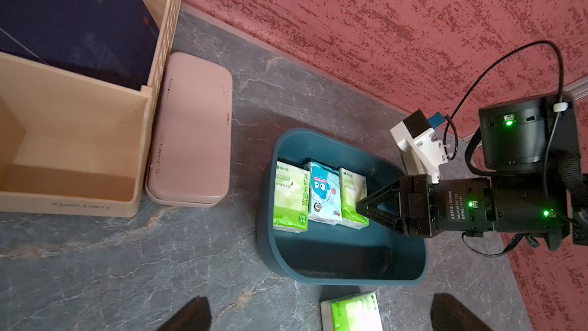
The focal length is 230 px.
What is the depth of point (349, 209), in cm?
32.4
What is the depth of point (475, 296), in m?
0.484
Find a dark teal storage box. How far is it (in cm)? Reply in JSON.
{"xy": [339, 255], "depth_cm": 32.3}
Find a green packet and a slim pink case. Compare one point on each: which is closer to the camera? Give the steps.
Green packet: at (350, 314), depth ≈ 27.3 cm
Slim pink case: at (190, 153), depth ≈ 23.4 cm
Depths: 23.4 < 27.3
Closer: slim pink case
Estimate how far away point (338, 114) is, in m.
0.440
